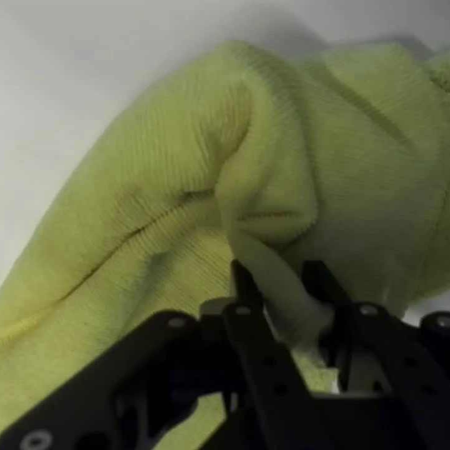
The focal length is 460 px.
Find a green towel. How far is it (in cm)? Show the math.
Position in the image: (359, 158)
Endpoints: (211, 52), (306, 342)
Apparent size = √((306 - 211)² + (342 - 52)²) = 305 px
Physical size ≈ 9.7 cm
Depth = focal length · physical size / apparent size = 460 · 9.7 / 305 = 14.6 cm
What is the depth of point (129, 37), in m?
0.169
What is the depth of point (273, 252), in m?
0.159
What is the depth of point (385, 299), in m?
0.172
